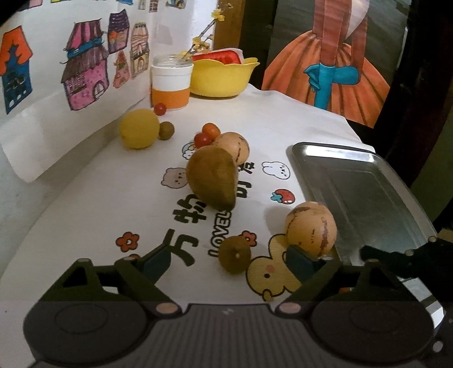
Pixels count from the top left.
Input: Measure the width of the small brown kiwi-like fruit located at (235, 254) from the image. Measure in m. Return JSON.
Output: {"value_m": 0.025}
Input: Give an estimate of the distance between the bare steel tray located at (373, 207) and the small brown round fruit located at (232, 142). Measure in m. Return JSON.
Output: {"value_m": 0.217}
Input: Pick the farther one: the small brown kiwi-like fruit located at (235, 254) or the bare steel tray. Return JSON.
Output: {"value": "bare steel tray"}
